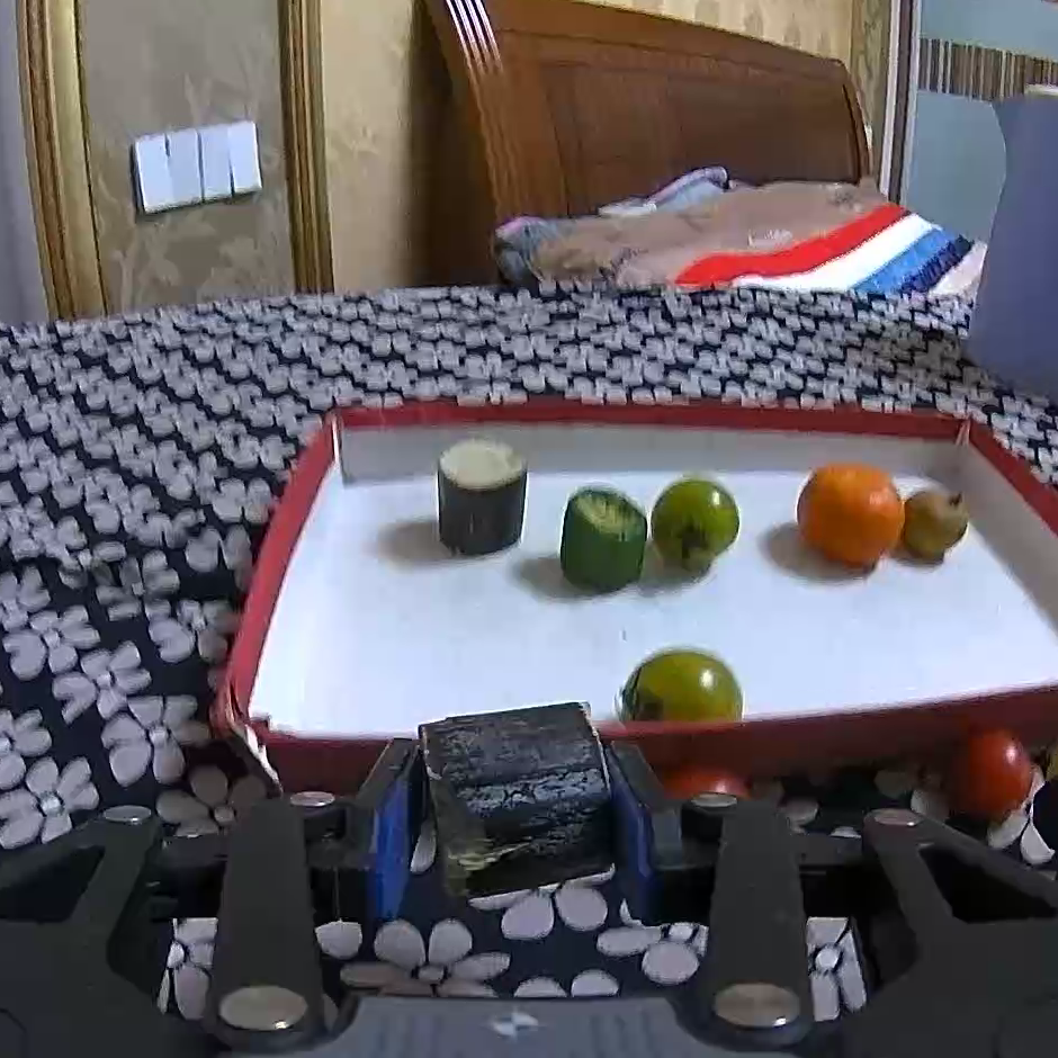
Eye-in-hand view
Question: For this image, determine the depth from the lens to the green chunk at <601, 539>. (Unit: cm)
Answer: 30.2cm

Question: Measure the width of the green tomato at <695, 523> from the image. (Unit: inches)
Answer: 1.4in

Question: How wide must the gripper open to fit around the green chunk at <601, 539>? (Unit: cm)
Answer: 3.2cm

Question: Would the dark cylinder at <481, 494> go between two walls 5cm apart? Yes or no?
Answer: yes

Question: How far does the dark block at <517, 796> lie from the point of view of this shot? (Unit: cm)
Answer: 12.8cm

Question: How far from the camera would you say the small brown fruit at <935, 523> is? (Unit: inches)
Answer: 12.6in

